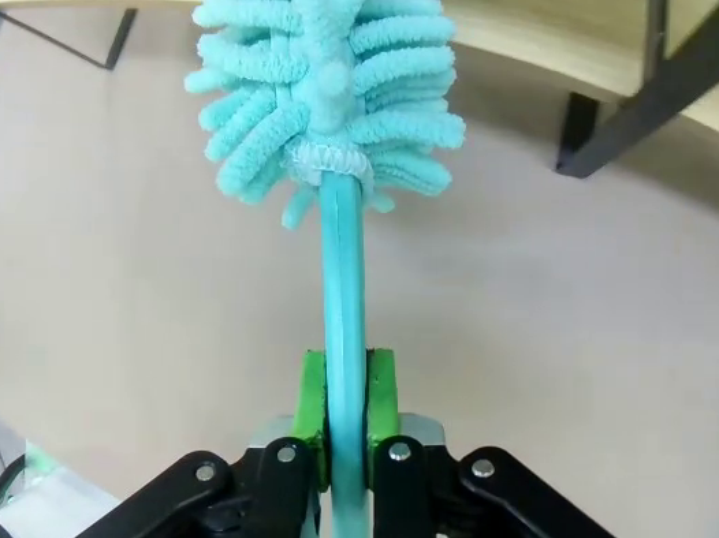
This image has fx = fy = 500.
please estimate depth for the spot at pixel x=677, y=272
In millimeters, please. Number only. 315
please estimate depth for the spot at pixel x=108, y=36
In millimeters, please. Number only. 396
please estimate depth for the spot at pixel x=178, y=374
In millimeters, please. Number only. 386
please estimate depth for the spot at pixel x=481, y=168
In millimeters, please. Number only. 340
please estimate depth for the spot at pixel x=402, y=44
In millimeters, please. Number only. 111
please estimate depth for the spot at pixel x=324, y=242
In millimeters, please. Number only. 116
